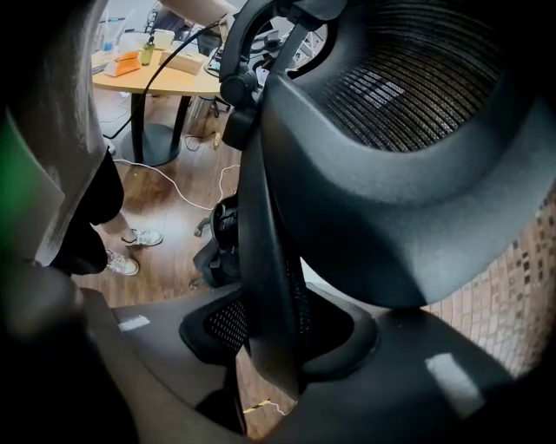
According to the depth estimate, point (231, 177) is 1.25 metres from the camera.
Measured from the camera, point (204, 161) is 1.08 metres away.
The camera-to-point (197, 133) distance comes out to 1.11 metres.
